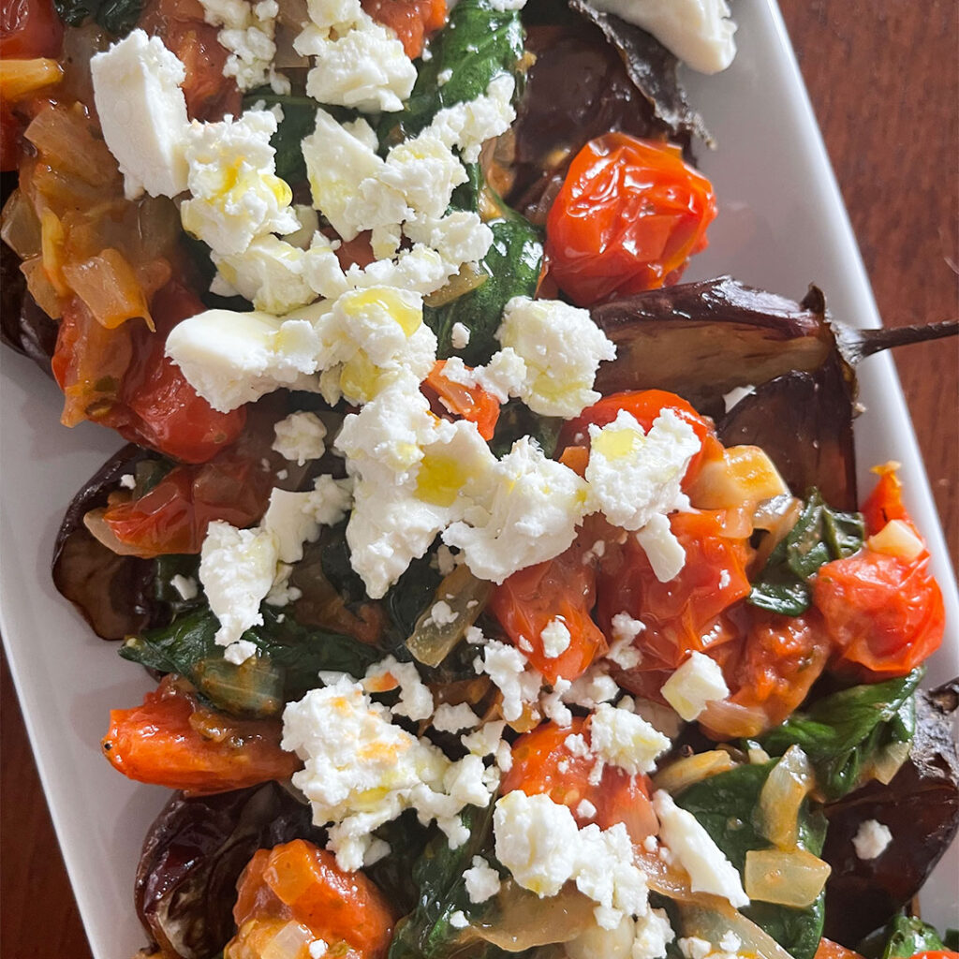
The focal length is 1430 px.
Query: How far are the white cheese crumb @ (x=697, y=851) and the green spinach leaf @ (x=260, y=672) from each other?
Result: 8.6 centimetres
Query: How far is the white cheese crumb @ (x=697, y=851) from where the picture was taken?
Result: 25.9 centimetres
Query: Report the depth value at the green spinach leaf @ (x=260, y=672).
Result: 26.6 centimetres
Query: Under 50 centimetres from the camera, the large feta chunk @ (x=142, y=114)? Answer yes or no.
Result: yes
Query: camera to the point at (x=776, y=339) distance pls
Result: 28.0 centimetres
